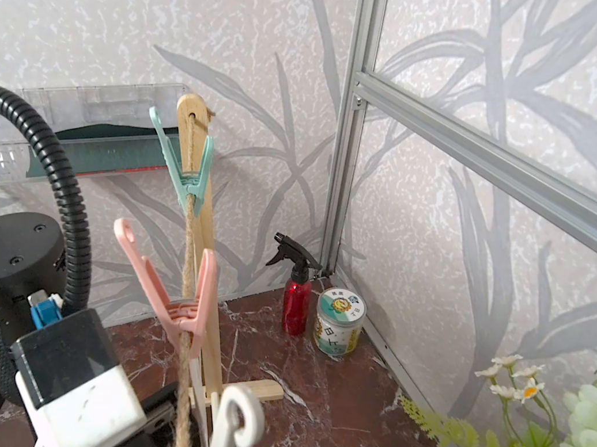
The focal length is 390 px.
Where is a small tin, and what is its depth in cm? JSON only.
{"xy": [342, 310], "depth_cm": 67.2}
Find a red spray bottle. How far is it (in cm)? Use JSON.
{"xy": [296, 291], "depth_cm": 68.5}
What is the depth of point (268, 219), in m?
0.805
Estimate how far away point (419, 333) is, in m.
0.663
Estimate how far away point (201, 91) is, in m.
0.620
